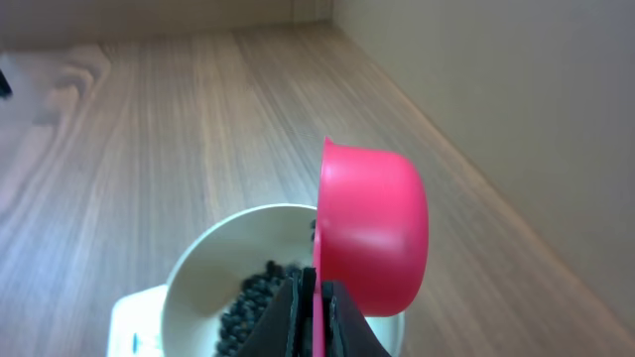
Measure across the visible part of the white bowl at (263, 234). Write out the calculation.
True size ≈ 14.2 cm
Opposite edges: (162, 337), (303, 205)
Apparent size = √((303 - 162)² + (337 - 205)²) = 193 px
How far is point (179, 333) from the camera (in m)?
0.226
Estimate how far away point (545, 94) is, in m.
0.347
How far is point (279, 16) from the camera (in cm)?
83.8
